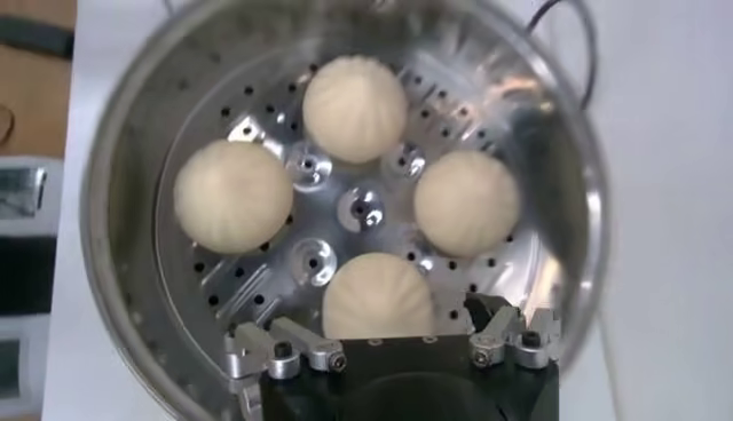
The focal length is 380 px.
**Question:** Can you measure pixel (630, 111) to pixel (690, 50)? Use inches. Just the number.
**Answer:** 5.2

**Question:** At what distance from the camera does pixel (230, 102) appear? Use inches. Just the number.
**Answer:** 10.9

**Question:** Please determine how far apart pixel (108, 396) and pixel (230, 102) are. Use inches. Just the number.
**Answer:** 12.2

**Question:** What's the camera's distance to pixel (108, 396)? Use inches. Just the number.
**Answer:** 14.2

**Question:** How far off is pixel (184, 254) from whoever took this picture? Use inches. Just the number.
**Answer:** 10.0

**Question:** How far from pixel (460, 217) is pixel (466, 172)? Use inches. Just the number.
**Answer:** 1.2

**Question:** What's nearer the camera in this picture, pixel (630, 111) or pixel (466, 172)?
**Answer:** pixel (466, 172)

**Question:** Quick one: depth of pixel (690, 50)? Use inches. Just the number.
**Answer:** 19.6

